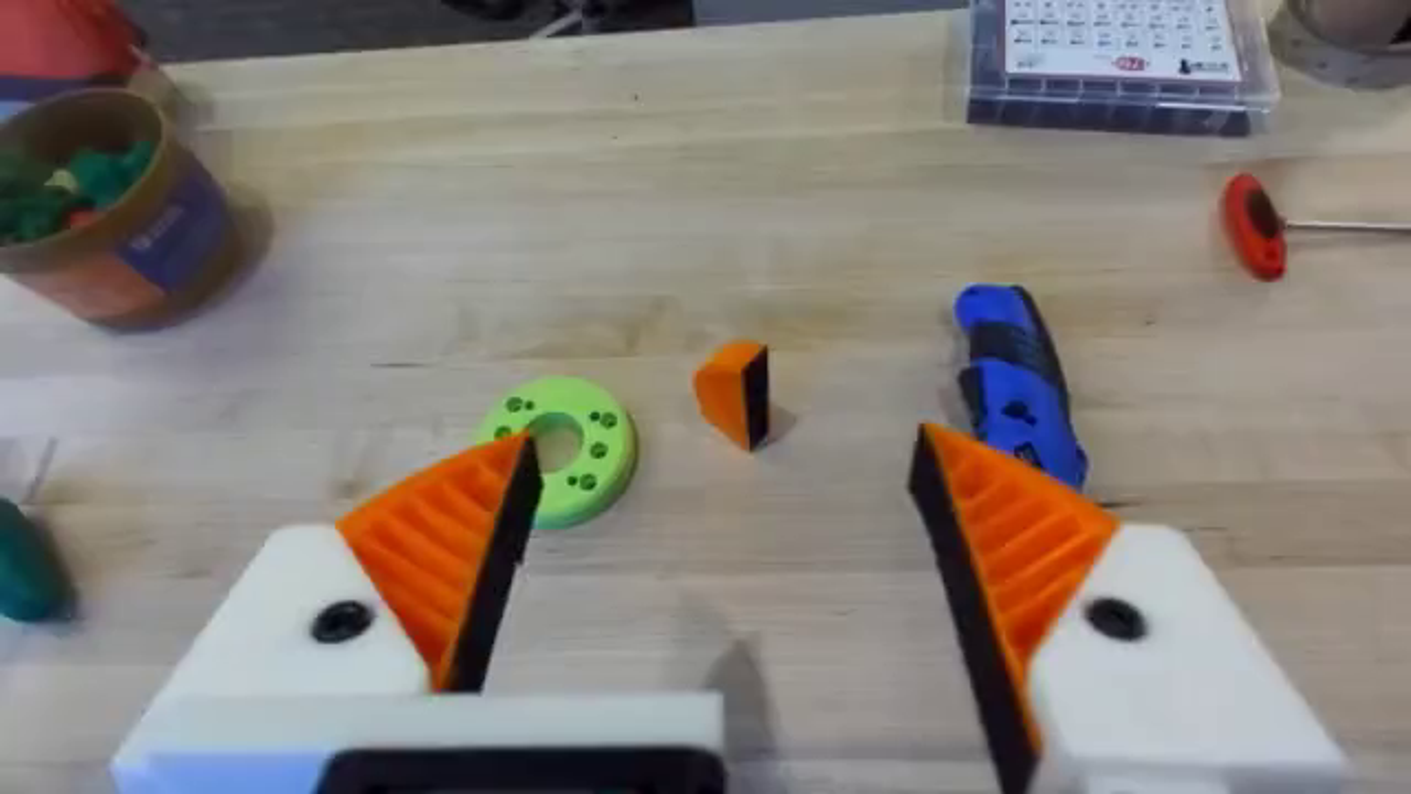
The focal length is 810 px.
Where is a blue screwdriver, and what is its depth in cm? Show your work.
Location: (1015, 402)
Opposite edges: (965, 403), (1062, 376)
Apparent size = sqrt((1062 - 965)**2 + (403 - 376)**2) = 101 px
Real size ~ 5.2 cm
Depth = focal length * real size / apparent size = 810 * 5.2 / 101 = 41.7 cm
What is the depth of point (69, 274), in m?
0.48
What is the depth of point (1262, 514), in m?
0.42
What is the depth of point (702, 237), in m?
0.54
